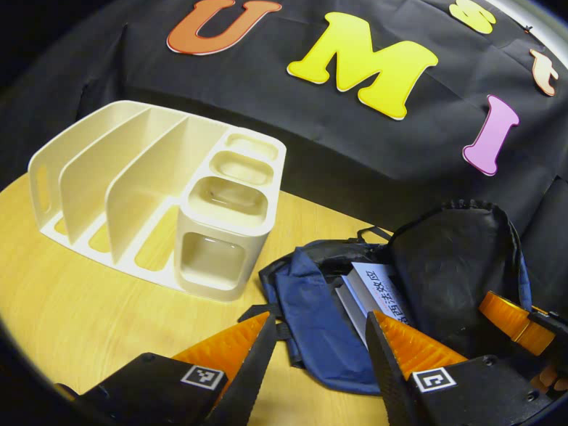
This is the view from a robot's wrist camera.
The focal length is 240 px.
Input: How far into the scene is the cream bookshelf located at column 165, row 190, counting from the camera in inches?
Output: From where the picture was taken, the cream bookshelf located at column 165, row 190 is about 15.9 inches away.
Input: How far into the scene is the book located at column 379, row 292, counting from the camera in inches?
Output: From where the picture was taken, the book located at column 379, row 292 is about 11.6 inches away.
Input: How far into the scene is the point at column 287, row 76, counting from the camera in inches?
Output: From where the picture was taken, the point at column 287, row 76 is about 19.3 inches away.
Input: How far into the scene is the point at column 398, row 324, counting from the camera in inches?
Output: From where the picture was taken, the point at column 398, row 324 is about 4.2 inches away.
